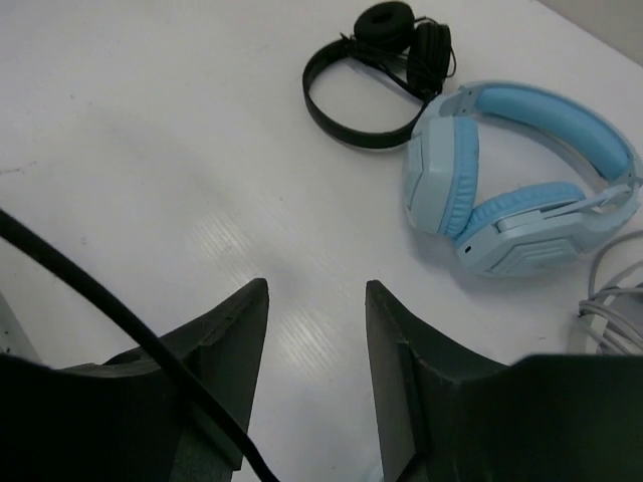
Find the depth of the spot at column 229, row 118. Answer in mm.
about 438 mm
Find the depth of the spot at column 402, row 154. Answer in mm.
about 419 mm
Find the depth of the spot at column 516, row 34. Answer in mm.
about 488 mm
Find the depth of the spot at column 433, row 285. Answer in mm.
about 364 mm
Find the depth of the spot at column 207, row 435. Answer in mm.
about 80 mm
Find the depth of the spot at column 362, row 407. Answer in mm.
about 324 mm
